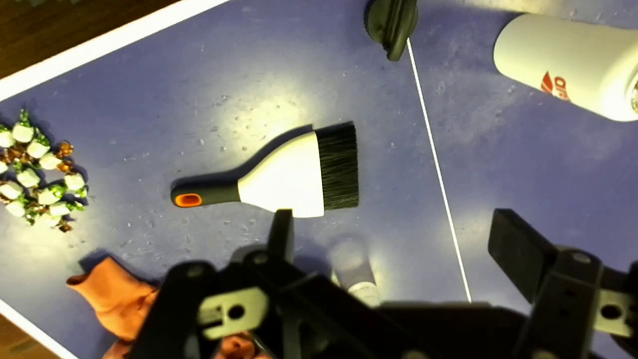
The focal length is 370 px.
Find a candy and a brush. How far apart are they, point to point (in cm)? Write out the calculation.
Candy: pixel (28, 177), depth: about 50.5 cm
Brush: pixel (288, 180), depth: about 56.0 cm
Gap in the image plane: about 35.4 cm
Depth gap = 56.0 - 50.5 = 5.5 cm
Straight-line distance = sqrt(gap in the image plane^2 + depth gap^2) = sqrt(35.4^2 + 5.5^2) = 35.8 cm
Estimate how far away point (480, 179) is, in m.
0.67
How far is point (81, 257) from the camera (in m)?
0.59
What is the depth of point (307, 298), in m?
0.09
